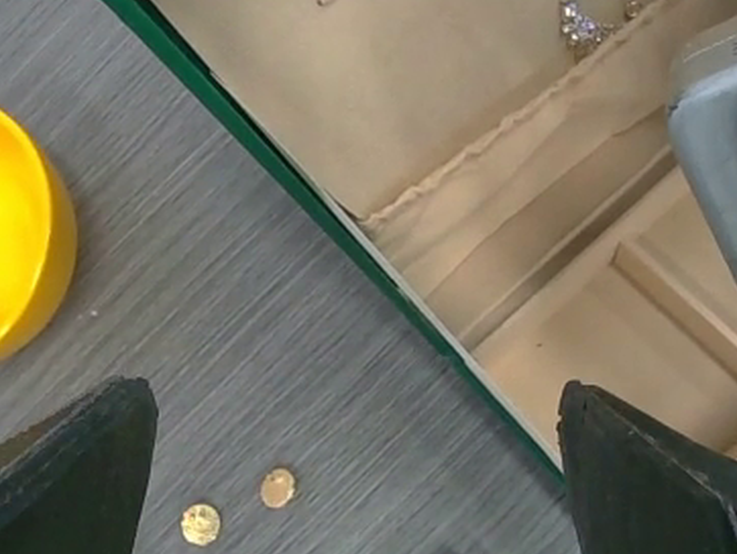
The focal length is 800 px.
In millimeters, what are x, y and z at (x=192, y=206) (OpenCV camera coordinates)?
(-75, -30, 343)

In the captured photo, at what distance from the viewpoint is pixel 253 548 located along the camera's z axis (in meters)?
0.31

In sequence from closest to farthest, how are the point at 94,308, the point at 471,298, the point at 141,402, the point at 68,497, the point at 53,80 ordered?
the point at 68,497, the point at 141,402, the point at 471,298, the point at 94,308, the point at 53,80

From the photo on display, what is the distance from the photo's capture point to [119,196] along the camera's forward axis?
35.0 centimetres

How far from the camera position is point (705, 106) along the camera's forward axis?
11.1 cm

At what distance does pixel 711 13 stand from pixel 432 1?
0.10m

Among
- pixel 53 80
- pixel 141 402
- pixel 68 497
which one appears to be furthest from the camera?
pixel 53 80

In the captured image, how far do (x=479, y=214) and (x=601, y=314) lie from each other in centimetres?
9.0

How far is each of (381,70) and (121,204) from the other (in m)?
0.21

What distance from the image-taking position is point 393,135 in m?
0.19

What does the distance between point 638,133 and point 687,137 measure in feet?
0.48

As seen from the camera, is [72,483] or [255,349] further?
[255,349]

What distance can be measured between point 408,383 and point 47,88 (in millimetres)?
214

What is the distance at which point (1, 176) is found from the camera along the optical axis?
333mm

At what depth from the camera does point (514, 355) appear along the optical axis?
301mm

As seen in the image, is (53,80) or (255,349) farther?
(53,80)

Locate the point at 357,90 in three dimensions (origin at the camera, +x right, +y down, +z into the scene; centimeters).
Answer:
(-0.2, -4.0, 17.4)

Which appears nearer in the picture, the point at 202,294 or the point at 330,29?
the point at 330,29

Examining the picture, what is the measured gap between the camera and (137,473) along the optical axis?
13.9cm

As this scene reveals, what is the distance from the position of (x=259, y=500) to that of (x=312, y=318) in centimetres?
7.5

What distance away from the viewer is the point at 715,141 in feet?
0.37

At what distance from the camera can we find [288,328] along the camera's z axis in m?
0.33

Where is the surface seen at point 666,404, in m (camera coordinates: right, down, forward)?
(0.108, 0.046, 0.288)
